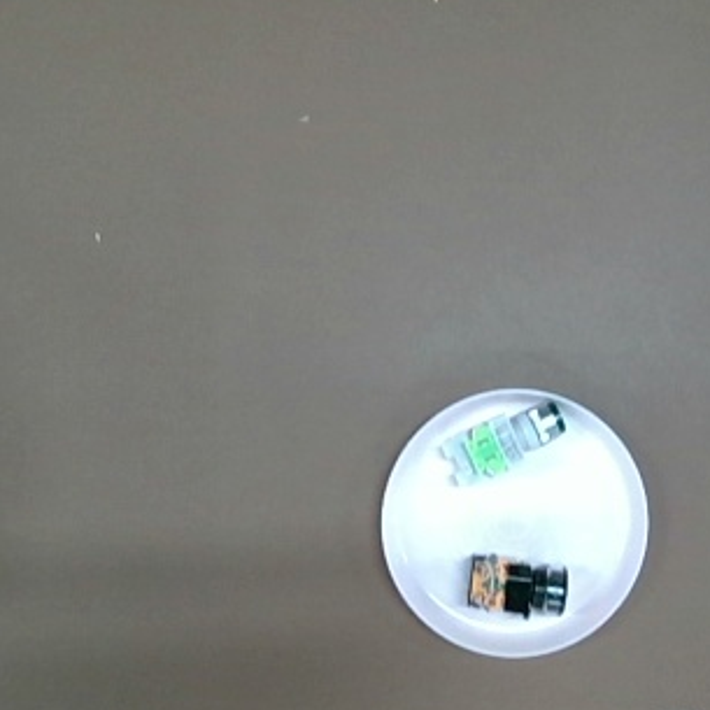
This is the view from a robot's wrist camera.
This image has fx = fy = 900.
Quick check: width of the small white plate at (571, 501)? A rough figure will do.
approx. 7 in
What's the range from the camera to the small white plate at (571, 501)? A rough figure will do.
approx. 25 in
